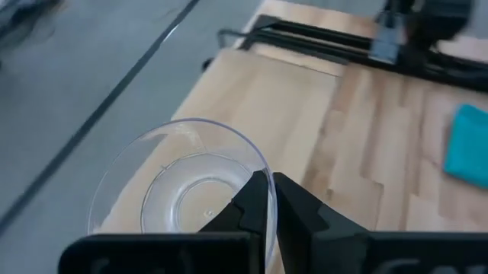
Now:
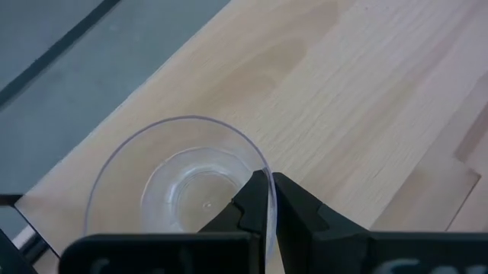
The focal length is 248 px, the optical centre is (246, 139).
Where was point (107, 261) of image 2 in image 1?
on the gripper
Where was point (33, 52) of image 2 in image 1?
[12, 192]
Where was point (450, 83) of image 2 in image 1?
[309, 135]
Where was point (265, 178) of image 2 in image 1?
on the gripper
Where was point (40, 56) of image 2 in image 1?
[19, 194]
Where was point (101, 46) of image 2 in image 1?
[78, 169]
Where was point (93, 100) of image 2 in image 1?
[75, 220]
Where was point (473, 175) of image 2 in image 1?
[378, 185]
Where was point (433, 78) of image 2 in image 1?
[299, 135]
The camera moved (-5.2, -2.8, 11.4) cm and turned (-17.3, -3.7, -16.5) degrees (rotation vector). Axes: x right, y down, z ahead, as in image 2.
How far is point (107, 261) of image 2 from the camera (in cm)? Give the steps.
In image 1: it moves with the camera, so can't triangulate
Estimated depth ≈ 3.6 cm
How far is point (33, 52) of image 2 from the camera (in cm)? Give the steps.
In image 1: (12, 192)
Lens distortion: small
Corrected for the turn = (12, 192) rotated by (17.3, 3.7, 16.5) degrees = (41, 53)
Parallax in x = 41 - 33 = 8 px, too small to triangulate
Estimated depth ≈ 132.7 cm
